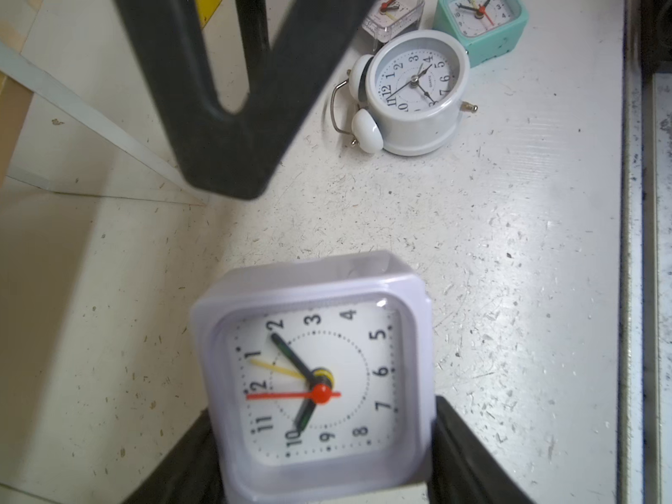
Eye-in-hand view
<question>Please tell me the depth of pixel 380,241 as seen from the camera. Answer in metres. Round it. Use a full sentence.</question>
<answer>The depth of pixel 380,241 is 0.25 metres.</answer>
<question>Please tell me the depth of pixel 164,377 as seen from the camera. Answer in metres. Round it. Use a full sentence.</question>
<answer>The depth of pixel 164,377 is 0.25 metres.</answer>
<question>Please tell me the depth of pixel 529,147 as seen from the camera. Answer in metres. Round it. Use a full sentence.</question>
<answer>The depth of pixel 529,147 is 0.25 metres.</answer>
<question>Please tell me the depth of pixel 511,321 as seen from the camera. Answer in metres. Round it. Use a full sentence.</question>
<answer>The depth of pixel 511,321 is 0.22 metres.</answer>
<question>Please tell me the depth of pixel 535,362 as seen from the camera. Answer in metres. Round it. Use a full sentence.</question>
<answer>The depth of pixel 535,362 is 0.21 metres.</answer>
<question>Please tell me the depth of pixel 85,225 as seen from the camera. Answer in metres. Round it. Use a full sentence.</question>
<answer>The depth of pixel 85,225 is 0.29 metres.</answer>
